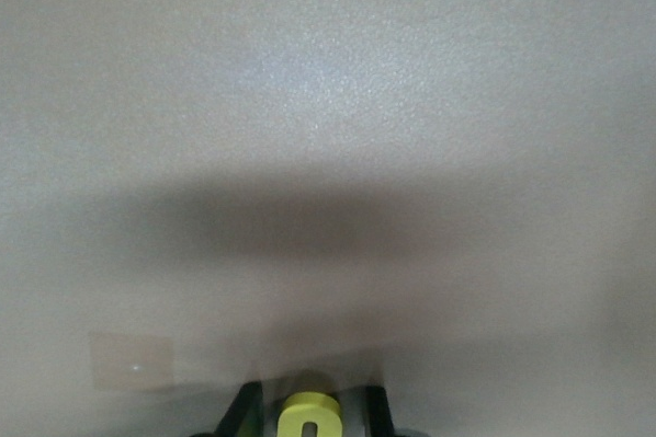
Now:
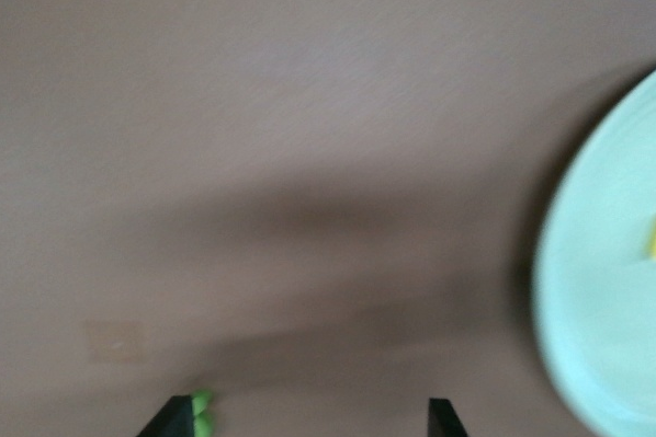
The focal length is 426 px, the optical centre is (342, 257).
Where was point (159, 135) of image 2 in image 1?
[223, 68]
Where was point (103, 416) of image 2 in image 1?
out of view
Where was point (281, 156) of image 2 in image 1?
[396, 110]
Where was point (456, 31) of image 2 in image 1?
out of view
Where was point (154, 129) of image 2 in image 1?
[216, 59]
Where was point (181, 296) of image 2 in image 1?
[232, 302]
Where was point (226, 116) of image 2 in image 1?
[324, 47]
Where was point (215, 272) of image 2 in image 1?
[284, 271]
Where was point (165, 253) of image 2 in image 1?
[214, 240]
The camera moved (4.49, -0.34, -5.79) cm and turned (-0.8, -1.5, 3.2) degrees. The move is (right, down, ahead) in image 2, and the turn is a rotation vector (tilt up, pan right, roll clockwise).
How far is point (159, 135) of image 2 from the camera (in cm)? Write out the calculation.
Same point in image 1: (223, 68)
Lens distortion: small
Without the rotation = (223, 68) rotated by (0.8, 1.5, -3.2) degrees = (224, 69)
Shift in y = 69 - 135 = -66 px
Pixels from centre = 69 - 257 = -188 px
Depth = (focal length * move down - pixels from centre * move ahead) / shift = (426 * (-0.34) - (-188) * (-5.79)) / (-66) = (-144.84 - 1088.52) / (-66) = -1233.36 / (-66) = 18.7 cm
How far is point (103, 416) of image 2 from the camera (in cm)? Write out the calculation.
Same point in image 1: out of view, so can't triangulate
Estimated depth ≈ 22.4 cm
